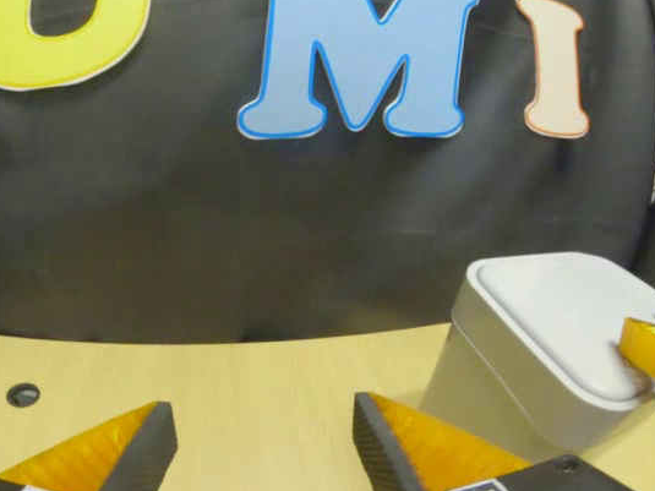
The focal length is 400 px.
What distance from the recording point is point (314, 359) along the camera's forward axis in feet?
2.213

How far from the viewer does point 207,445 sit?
476 millimetres

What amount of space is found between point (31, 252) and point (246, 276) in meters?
0.346

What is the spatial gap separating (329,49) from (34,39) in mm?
395

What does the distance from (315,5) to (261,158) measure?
0.820 ft

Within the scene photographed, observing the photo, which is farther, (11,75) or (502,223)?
(502,223)

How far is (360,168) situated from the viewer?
0.553 meters

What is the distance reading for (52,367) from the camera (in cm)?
54.5

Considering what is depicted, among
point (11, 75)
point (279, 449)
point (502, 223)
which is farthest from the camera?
point (502, 223)

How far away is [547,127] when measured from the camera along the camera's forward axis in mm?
610

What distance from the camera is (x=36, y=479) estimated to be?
0.219 feet

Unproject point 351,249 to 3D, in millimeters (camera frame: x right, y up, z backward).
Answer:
(39, -7, -614)

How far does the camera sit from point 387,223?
608 millimetres

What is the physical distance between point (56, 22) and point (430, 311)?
81.0 centimetres

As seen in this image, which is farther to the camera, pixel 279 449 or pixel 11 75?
pixel 279 449

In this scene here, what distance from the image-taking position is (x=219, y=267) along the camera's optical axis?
571 mm

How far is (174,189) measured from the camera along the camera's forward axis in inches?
19.49

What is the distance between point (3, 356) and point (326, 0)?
0.880m

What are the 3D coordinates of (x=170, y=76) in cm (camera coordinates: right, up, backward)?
(-19.0, 24.2, -42.2)

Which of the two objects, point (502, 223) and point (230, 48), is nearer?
point (230, 48)

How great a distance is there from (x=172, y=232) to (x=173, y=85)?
0.233 meters

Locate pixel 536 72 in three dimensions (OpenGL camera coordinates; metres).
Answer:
(0.382, 0.325, -0.557)

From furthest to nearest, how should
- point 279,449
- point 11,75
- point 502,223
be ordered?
1. point 502,223
2. point 279,449
3. point 11,75
